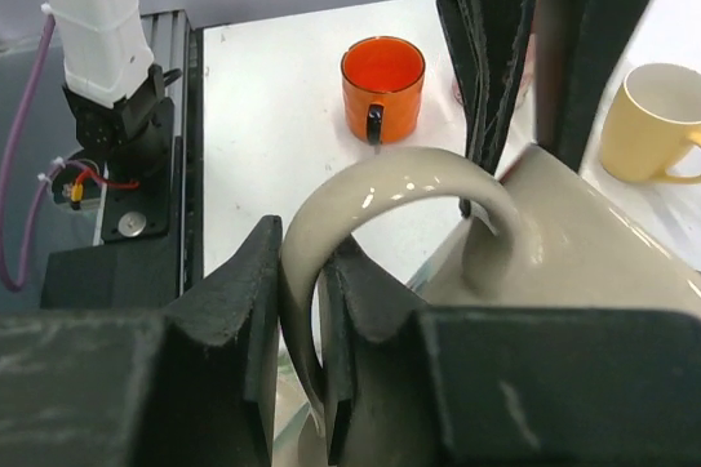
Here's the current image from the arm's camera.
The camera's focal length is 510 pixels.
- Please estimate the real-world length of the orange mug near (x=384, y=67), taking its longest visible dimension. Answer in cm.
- 11.6 centimetres.
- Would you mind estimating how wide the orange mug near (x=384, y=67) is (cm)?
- Around 7.8 centimetres, I'd say.
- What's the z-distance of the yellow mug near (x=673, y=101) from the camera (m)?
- 0.479 metres from the camera.
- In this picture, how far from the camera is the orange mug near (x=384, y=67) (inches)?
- Depth: 22.7 inches.
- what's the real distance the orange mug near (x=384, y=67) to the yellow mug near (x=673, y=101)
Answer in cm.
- 28.5 centimetres or so.
